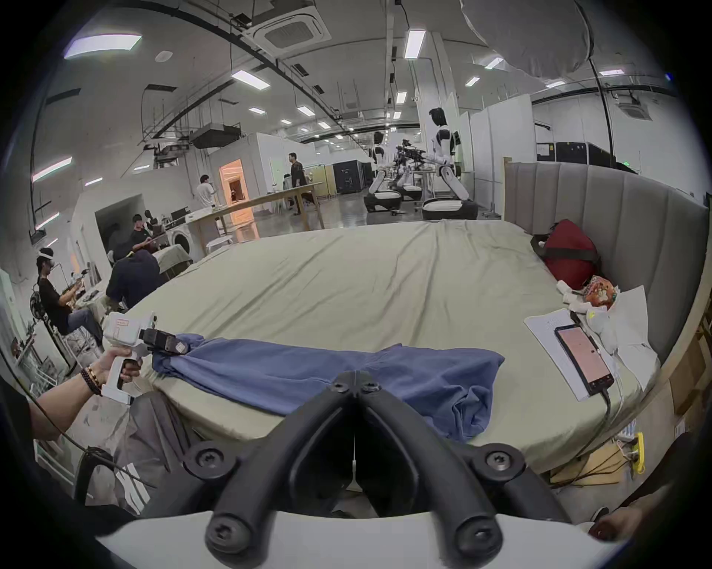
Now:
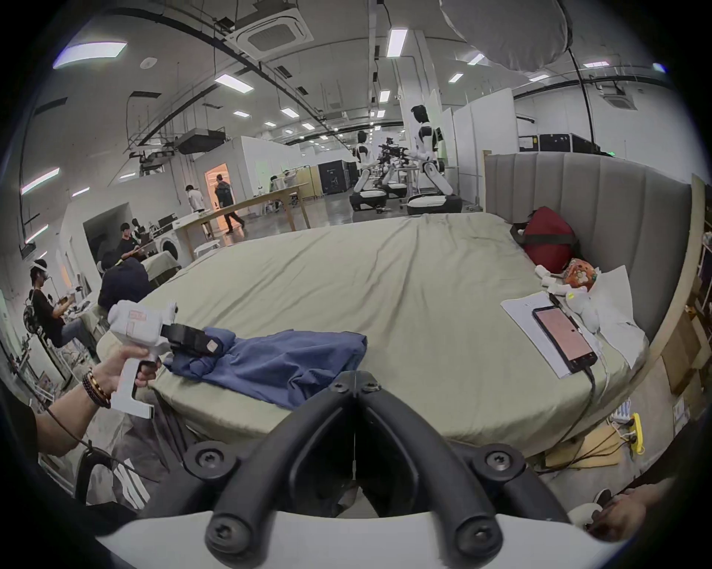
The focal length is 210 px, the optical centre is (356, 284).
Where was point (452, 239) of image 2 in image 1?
[472, 247]
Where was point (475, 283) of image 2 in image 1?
[498, 297]
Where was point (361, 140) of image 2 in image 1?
[377, 141]
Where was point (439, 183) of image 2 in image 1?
[456, 187]
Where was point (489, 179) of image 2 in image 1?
[509, 187]
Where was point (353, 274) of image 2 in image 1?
[373, 281]
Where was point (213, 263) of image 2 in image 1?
[224, 261]
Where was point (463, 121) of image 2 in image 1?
[480, 125]
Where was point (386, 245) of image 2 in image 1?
[406, 251]
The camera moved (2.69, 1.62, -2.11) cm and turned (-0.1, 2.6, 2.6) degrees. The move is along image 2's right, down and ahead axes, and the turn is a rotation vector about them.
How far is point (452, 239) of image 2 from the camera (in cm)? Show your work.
In image 1: (472, 247)
Lens distortion: too large to triangulate
Estimated depth ~ 73.4 cm
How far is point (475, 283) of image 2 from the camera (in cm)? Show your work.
In image 1: (498, 297)
Lens distortion: too large to triangulate
Estimated depth ~ 46.1 cm
